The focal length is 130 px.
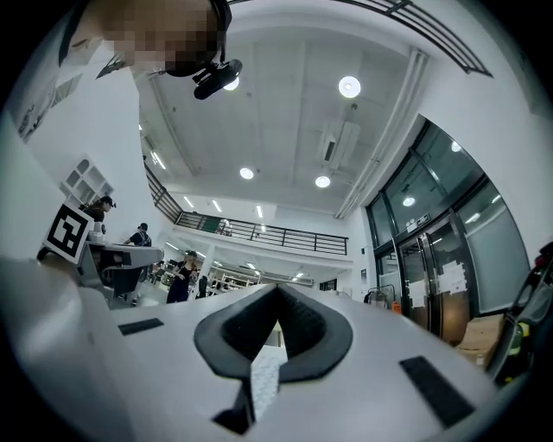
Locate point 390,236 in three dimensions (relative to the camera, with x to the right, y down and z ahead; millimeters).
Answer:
(3261, 490, 3130)

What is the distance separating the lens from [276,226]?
5479 mm

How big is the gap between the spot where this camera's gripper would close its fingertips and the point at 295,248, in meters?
4.951

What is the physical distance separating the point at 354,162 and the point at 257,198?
13.940 ft

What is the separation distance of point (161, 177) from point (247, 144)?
6078 millimetres

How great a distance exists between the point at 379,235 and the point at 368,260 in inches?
36.45

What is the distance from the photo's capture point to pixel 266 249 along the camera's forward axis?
15.666ft

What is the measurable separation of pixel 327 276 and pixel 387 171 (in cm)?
503.6

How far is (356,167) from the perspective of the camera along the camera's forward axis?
14.413ft

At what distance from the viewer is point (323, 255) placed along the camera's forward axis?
4.541 m

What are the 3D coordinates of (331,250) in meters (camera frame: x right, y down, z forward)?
(2.059, 1.235, 4.849)

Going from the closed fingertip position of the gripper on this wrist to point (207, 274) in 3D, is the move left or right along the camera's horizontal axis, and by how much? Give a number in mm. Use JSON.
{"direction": "left", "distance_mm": 2661}

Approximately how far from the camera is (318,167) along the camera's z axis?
5.013 m

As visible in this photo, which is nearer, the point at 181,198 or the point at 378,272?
the point at 378,272

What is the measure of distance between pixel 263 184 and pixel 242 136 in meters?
2.294

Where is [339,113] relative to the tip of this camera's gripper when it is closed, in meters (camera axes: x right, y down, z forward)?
(1.853, -3.313, 3.028)

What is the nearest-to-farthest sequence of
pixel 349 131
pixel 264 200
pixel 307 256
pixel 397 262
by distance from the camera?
pixel 397 262, pixel 349 131, pixel 307 256, pixel 264 200

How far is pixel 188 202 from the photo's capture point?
6301mm

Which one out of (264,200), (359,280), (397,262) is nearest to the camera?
(397,262)

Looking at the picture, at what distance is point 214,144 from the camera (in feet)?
15.558

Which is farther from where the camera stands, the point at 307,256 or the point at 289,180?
the point at 289,180

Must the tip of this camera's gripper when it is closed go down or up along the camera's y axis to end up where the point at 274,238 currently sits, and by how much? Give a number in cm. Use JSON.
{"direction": "down", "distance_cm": 72.4}

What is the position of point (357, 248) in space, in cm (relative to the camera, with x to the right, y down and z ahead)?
(279.9, 103.0, 420.0)

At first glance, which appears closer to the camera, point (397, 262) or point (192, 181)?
point (397, 262)

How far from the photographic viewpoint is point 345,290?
416.5cm

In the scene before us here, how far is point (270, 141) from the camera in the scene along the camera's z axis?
176.27 inches

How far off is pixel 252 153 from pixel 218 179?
2334 millimetres
